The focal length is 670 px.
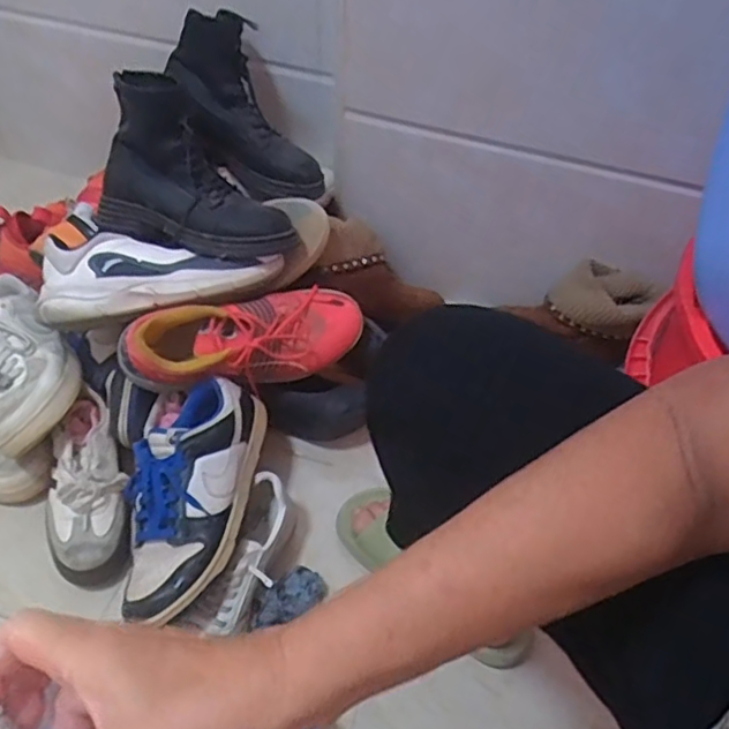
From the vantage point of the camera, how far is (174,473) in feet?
2.274

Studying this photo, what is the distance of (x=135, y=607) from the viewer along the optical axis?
25.35 inches

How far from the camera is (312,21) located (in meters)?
0.847

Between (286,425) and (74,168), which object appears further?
(74,168)

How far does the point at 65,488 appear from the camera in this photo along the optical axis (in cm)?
75.8

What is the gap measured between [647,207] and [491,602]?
0.721 m

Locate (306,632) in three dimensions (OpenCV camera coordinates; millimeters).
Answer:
(-23, 104, 262)

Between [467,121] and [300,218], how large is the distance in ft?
0.775

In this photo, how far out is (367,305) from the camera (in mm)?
951

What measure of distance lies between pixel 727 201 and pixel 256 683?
70.0cm

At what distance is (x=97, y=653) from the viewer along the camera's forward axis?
0.260 m

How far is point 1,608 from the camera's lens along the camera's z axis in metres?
0.753

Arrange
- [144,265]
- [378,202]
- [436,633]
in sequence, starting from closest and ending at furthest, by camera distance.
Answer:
[436,633]
[144,265]
[378,202]

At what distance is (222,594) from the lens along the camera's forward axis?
68.9cm

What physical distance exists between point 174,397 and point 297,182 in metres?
0.315

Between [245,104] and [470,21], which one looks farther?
[245,104]

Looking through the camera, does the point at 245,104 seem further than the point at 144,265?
Yes

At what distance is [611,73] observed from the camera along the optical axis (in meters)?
0.761

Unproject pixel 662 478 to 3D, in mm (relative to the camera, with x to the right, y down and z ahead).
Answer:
(130, 49, 293)

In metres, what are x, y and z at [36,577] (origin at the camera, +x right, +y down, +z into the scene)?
(-0.375, 0.243, 0.770)

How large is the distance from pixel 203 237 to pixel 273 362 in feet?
0.548

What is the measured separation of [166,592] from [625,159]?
0.696 m

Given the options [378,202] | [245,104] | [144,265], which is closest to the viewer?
[144,265]
